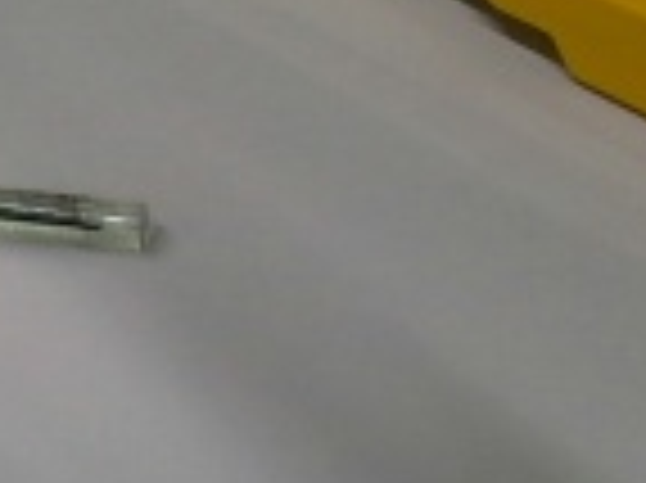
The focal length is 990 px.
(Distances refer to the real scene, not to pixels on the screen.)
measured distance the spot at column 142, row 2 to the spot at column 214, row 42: 2.7 cm
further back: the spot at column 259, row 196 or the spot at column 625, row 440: the spot at column 259, row 196
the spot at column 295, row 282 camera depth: 20.5 cm
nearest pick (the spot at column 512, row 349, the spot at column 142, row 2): the spot at column 512, row 349
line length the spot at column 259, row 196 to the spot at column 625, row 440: 8.7 cm
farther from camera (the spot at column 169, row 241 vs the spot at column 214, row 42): the spot at column 214, row 42
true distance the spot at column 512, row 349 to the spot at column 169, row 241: 7.2 cm
